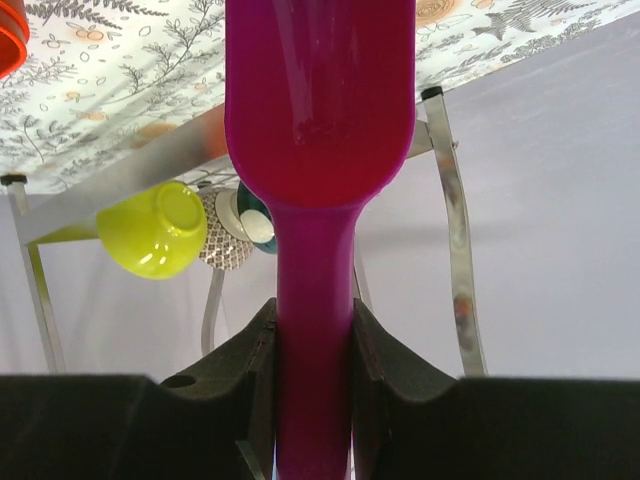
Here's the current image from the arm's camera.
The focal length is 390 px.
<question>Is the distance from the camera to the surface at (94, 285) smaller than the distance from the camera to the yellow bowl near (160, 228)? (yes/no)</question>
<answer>No</answer>
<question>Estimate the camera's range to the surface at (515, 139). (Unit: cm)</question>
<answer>43.6 cm</answer>
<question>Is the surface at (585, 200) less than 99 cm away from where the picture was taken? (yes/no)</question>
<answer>Yes</answer>
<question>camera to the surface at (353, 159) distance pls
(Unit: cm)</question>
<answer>9.9 cm</answer>
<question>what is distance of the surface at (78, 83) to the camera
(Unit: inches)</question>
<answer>10.5 in</answer>
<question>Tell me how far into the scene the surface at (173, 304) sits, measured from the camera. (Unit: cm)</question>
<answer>68.1 cm</answer>
